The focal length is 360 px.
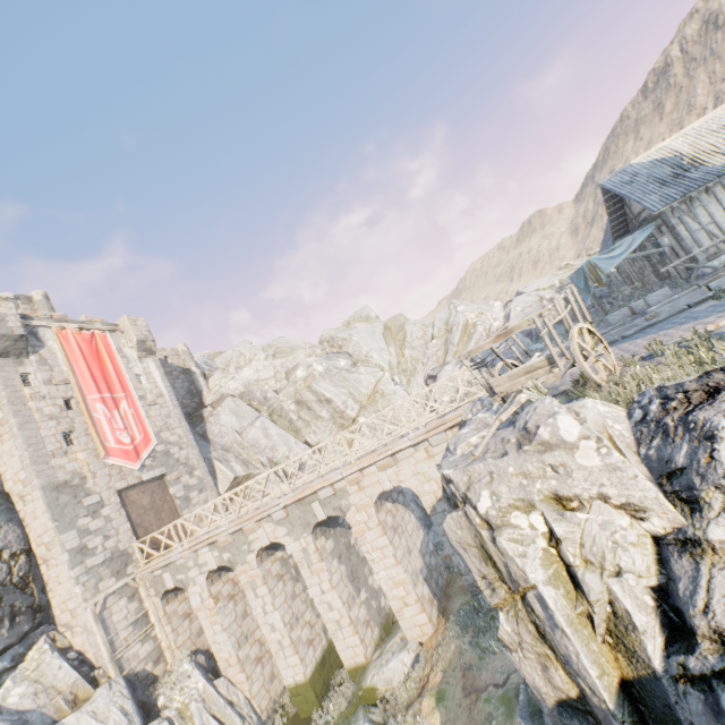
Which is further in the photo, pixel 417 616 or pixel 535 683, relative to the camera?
pixel 417 616

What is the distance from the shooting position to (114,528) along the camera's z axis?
57.8 feet

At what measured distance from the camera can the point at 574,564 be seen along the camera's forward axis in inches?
132

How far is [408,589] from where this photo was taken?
1340cm

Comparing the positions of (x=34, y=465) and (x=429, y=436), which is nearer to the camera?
(x=429, y=436)

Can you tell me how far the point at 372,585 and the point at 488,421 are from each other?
547 inches

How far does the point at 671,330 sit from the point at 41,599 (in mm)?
24360

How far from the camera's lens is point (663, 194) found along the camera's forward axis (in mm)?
16250

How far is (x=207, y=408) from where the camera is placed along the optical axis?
29.8 m

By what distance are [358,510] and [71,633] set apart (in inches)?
536

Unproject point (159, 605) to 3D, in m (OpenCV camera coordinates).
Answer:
(-9.62, 11.50, 17.16)

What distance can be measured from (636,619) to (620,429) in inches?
72.1

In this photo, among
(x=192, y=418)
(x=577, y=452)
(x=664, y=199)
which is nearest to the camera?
(x=577, y=452)

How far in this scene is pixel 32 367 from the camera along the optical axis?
59.2 ft

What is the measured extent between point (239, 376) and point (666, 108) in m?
103

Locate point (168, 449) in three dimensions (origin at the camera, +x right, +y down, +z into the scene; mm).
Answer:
(-11992, 5349, 22375)

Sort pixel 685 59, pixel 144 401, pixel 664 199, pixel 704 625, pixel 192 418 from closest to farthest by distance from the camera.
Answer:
pixel 704 625 → pixel 664 199 → pixel 144 401 → pixel 192 418 → pixel 685 59

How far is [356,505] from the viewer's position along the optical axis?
14.0 m

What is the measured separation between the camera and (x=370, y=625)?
594 inches

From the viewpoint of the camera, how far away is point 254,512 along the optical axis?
1506 cm

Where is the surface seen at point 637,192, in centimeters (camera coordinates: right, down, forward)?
(1300, -807, 1716)

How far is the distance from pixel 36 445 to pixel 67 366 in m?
4.63

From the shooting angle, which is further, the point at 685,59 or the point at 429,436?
the point at 685,59
